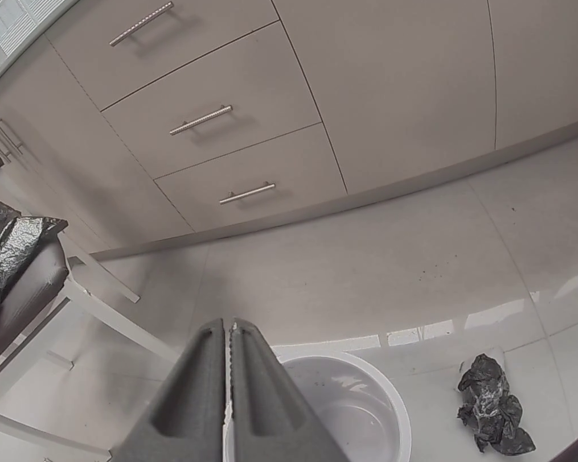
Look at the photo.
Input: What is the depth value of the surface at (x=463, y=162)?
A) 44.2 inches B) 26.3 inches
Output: B
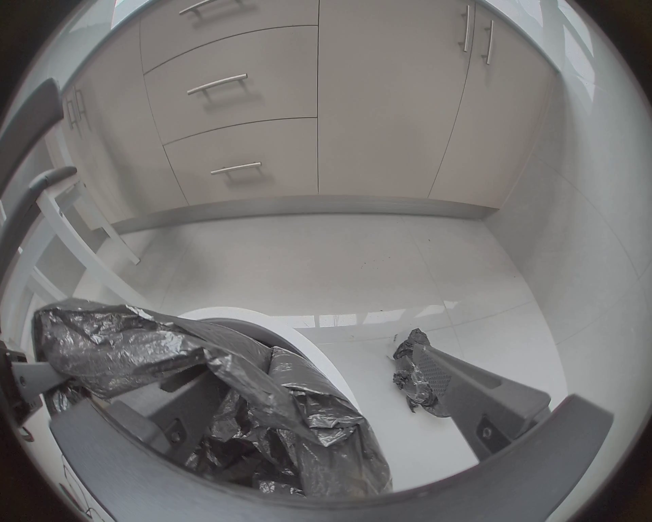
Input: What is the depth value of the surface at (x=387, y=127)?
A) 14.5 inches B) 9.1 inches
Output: A
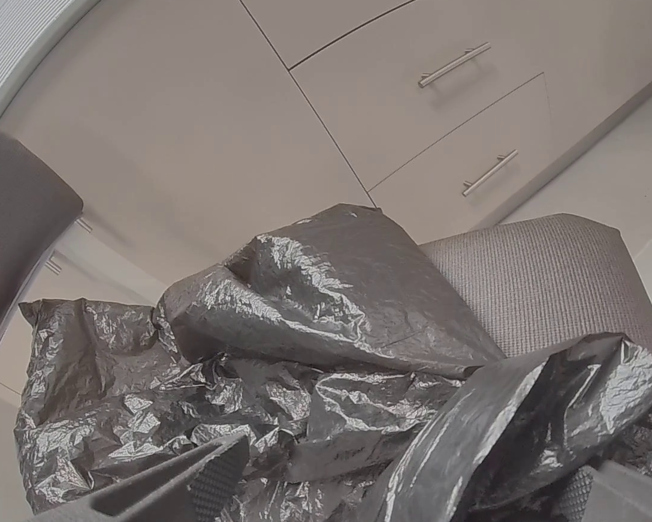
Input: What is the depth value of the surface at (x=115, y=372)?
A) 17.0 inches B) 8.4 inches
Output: B
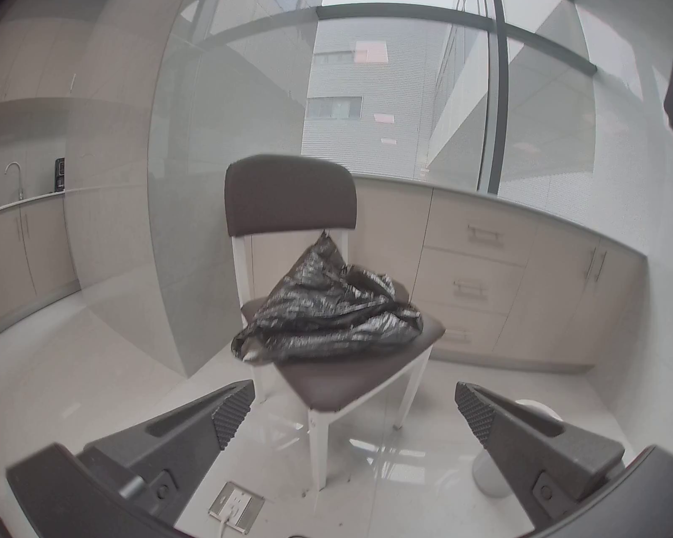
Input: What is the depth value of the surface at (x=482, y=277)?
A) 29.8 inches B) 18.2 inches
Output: A
